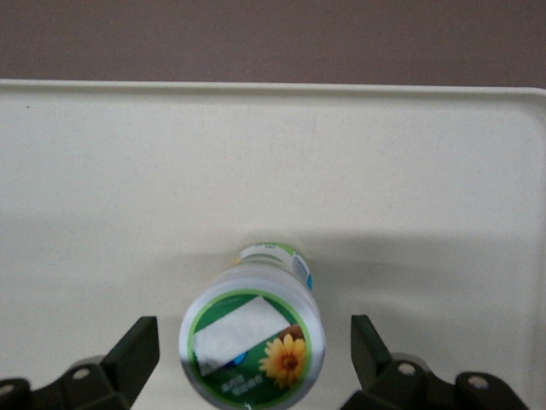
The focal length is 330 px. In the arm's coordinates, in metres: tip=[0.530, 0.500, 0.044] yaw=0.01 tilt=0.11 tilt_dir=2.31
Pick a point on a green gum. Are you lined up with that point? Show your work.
Green gum: pixel (253, 341)
Where the gripper would land: (256, 318)
Offset right in the image ≈ 0.005 m
Offset up in the image ≈ 0.006 m (measured in the arm's xy plane; from this camera angle, the point appears below the landing spot)
Image right, in the arm's axes = (cos(yaw), sin(yaw)) = (cos(0.01), sin(0.01)) = (1.000, 0.010)
Image up, in the arm's axes = (-sin(yaw), cos(yaw)) = (-0.010, 1.000)
Move = offset right × image right + offset up × image up = 0.005 × (1.000, 0.010) + 0.006 × (-0.010, 1.000) = (0.005, 0.006) m
Target = tip + move = (0.530, 0.500) + (0.005, 0.006) = (0.535, 0.506) m
Length of the move = √(0.005² + 0.006²) = 0.008 m
Lined up (within 0.02 m)? 0.008 < 0.02, so yes
